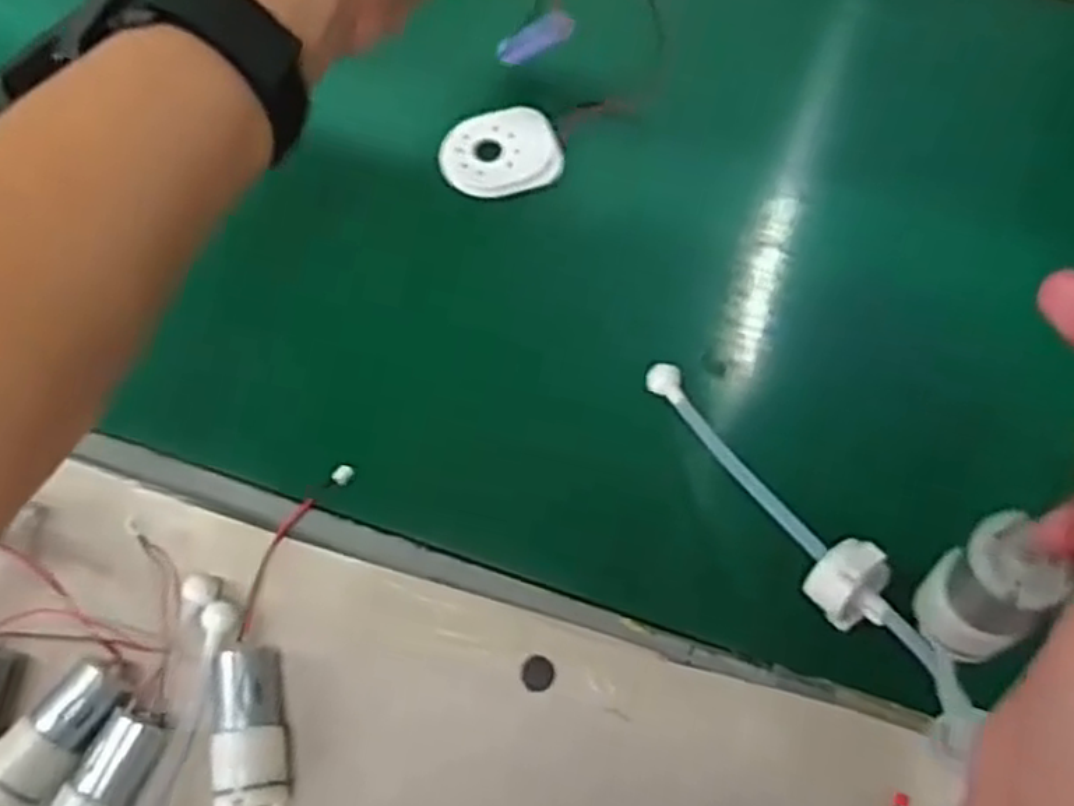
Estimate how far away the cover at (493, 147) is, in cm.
48.8
